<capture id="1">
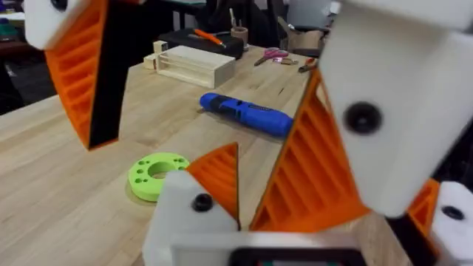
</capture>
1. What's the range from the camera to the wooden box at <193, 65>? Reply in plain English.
Approximately 701 mm.
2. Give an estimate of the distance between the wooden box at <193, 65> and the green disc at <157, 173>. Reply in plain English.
They're about 381 mm apart.
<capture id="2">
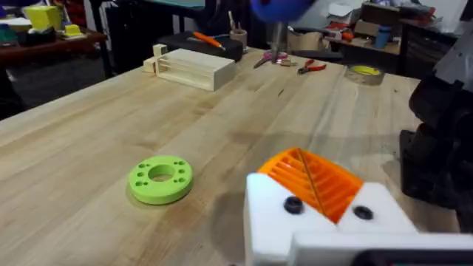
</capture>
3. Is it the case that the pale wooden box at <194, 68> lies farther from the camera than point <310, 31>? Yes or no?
No.
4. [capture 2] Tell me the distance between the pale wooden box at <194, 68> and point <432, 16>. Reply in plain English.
2293 mm
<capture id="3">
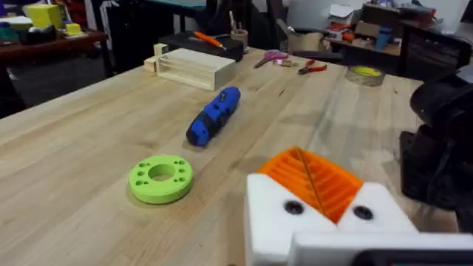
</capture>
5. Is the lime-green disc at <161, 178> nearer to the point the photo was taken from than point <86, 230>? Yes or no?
No.
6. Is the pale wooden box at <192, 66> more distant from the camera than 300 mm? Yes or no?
Yes.
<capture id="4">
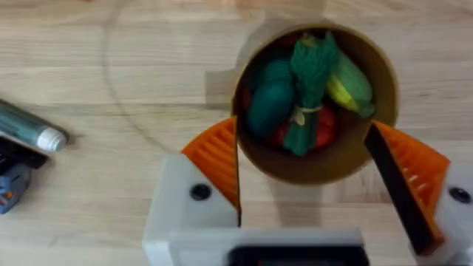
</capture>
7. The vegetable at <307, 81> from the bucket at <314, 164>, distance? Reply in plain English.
Straight line: 81 mm.
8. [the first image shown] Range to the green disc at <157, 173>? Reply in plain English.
It's 405 mm away.
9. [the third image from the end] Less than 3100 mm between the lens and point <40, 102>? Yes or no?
Yes.
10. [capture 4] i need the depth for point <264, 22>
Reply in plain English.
Approximately 306 mm.
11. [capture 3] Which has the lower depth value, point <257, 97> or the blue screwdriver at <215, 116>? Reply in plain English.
I'd say the blue screwdriver at <215, 116>.
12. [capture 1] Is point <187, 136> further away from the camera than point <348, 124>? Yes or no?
Yes.
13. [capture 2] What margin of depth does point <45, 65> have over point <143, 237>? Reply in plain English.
Roughly 2847 mm farther from the camera.
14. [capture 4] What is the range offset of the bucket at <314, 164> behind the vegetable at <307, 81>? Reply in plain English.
Depth difference is 36 mm.
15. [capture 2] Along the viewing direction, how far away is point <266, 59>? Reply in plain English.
Its depth is about 911 mm.
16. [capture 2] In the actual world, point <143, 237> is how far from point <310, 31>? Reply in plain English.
1647 mm
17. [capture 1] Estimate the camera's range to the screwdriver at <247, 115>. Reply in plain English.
Somewhere near 514 mm.
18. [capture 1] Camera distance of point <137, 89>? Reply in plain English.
The camera is 649 mm from point <137, 89>.
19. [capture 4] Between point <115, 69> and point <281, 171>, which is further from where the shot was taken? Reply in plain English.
Point <115, 69> is deeper.
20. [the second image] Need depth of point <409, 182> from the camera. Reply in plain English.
It's roughly 414 mm from the lens.
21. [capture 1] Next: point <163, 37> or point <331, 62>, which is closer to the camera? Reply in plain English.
Point <331, 62>, I think.
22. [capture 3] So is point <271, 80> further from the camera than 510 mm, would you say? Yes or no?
Yes.
